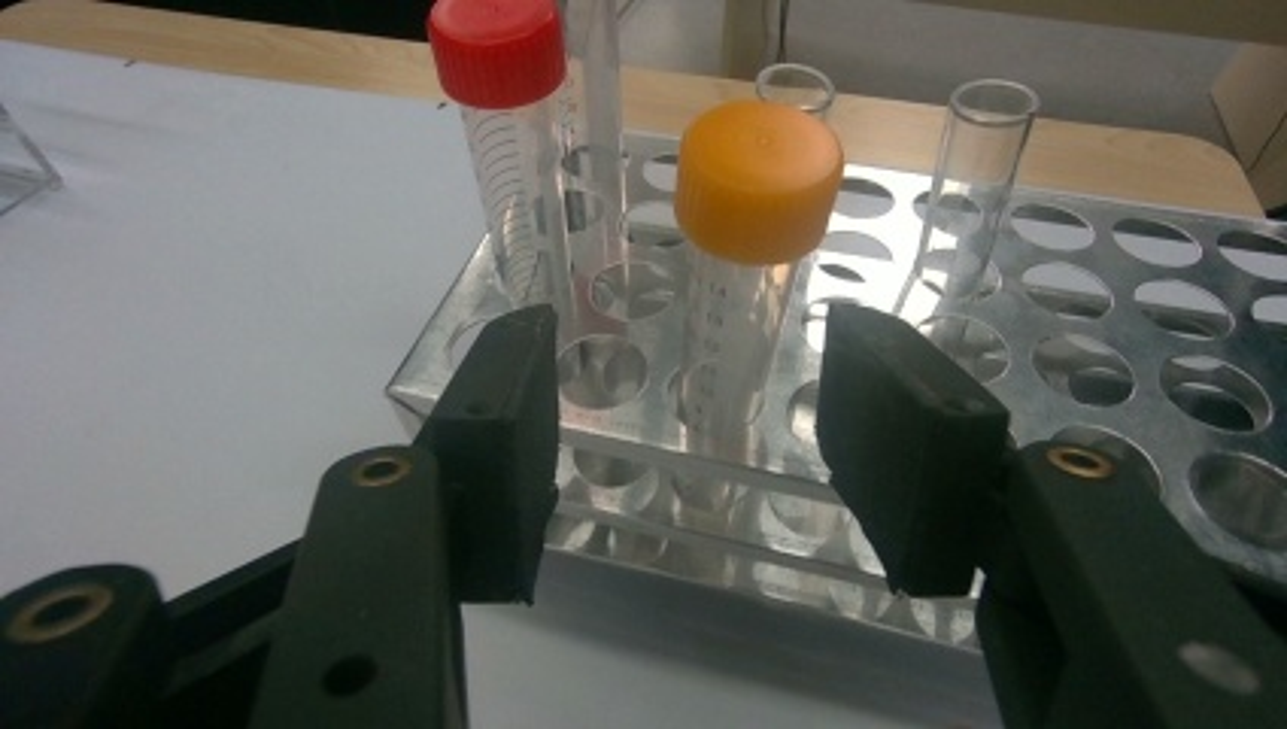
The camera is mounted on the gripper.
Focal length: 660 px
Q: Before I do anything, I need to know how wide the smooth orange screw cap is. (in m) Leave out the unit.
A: 0.020
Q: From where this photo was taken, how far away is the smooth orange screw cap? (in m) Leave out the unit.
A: 0.079
